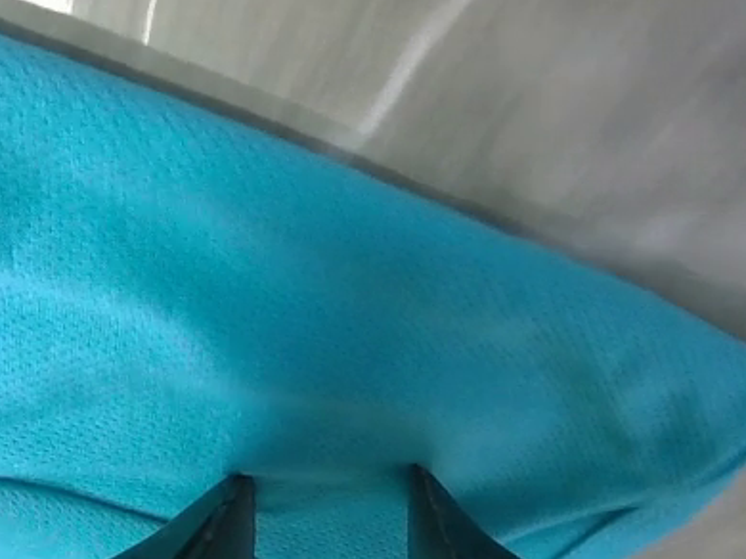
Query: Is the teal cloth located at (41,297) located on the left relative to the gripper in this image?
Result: yes
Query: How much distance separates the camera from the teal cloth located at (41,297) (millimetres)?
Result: 117 mm
